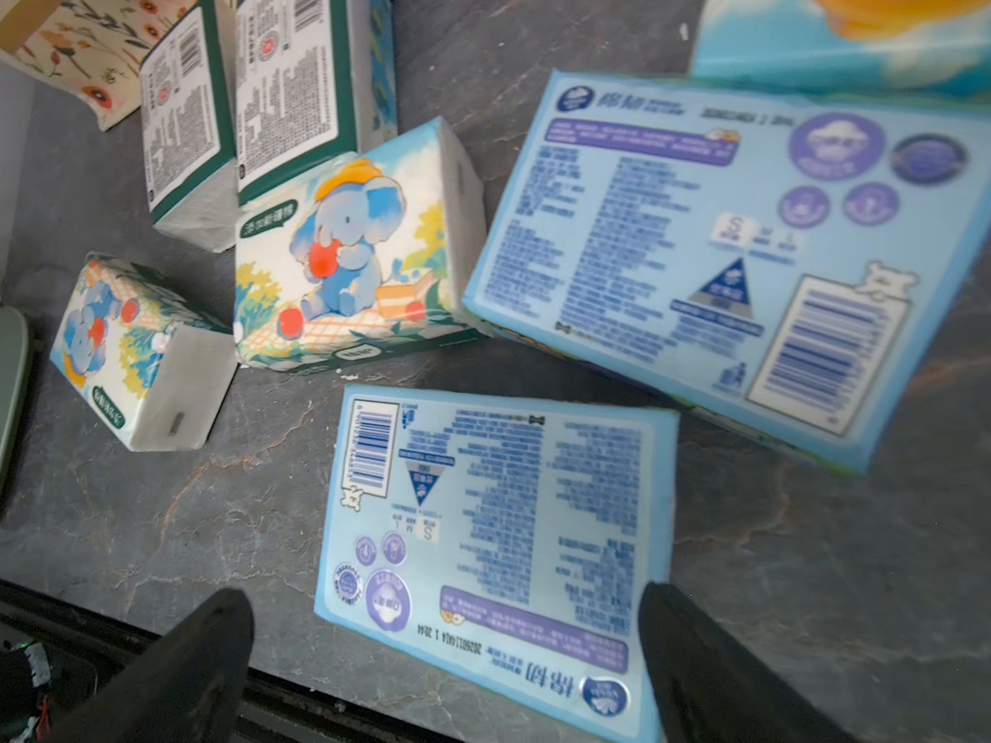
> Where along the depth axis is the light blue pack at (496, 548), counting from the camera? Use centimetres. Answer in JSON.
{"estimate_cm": 15.0}
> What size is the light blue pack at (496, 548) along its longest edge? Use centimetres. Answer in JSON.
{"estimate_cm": 13.4}
